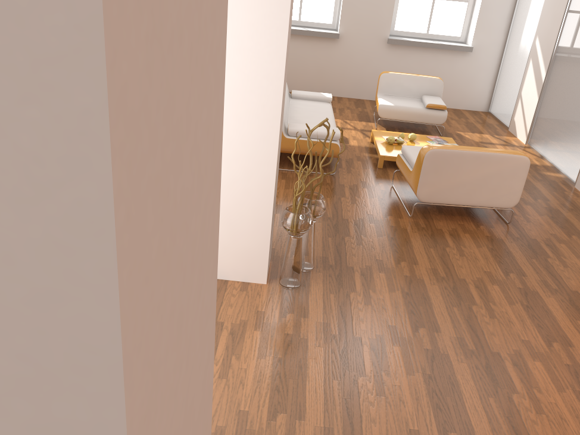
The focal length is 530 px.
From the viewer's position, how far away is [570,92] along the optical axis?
6.15 metres

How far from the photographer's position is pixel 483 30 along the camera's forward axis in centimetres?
830

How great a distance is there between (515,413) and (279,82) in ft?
6.89

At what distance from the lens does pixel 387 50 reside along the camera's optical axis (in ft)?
27.9

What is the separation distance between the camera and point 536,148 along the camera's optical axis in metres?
6.87

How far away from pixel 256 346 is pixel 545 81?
5772 millimetres

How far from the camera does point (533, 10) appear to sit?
7.46m

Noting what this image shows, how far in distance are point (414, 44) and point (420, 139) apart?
267 centimetres

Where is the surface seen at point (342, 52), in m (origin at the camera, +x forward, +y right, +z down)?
(8.54, 0.84, -2.66)

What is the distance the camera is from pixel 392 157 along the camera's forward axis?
224 inches

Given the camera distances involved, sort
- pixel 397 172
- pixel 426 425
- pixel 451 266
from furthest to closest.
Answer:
pixel 397 172 → pixel 451 266 → pixel 426 425

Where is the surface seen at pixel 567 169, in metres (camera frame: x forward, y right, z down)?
(6.03, 3.15, -0.54)

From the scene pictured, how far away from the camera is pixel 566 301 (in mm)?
3627

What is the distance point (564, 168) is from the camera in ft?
20.1

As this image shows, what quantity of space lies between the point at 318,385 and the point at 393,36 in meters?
7.27

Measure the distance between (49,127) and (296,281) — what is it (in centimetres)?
312

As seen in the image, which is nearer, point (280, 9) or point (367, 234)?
point (280, 9)

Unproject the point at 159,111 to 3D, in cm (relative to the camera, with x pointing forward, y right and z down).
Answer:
(48, -12, -10)

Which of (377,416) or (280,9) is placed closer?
(377,416)

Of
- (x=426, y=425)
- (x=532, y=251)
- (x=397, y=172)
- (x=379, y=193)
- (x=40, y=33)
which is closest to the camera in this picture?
(x=40, y=33)

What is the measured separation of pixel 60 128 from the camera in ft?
1.18

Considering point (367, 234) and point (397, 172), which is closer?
point (367, 234)

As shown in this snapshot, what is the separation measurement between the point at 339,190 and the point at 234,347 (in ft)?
8.28
